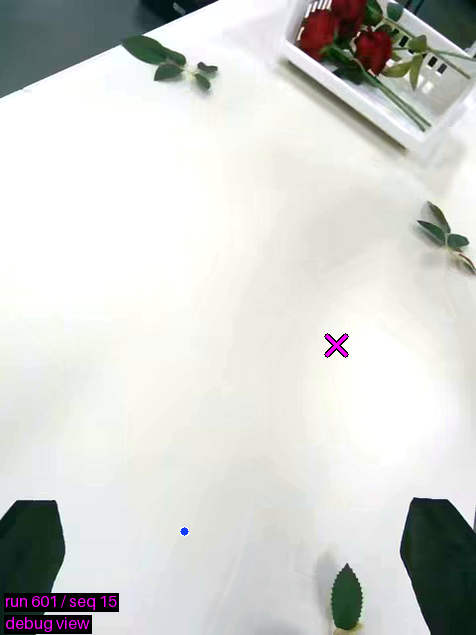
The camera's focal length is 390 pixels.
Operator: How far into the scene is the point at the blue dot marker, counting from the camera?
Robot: The point at the blue dot marker appears at a camera distance of 31.9 cm.
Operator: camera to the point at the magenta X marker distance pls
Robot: The camera is separated from the point at the magenta X marker by 46.0 cm.
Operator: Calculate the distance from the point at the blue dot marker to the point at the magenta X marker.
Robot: Straight-line distance, the point at the blue dot marker to the point at the magenta X marker: 25.8 cm.
